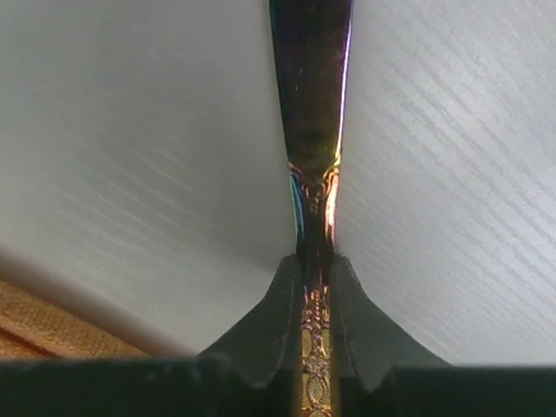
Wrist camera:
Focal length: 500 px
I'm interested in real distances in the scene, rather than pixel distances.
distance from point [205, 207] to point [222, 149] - 1.8 cm
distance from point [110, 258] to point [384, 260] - 8.1 cm
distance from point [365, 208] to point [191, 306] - 6.3 cm
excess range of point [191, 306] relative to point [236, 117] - 3.2 cm
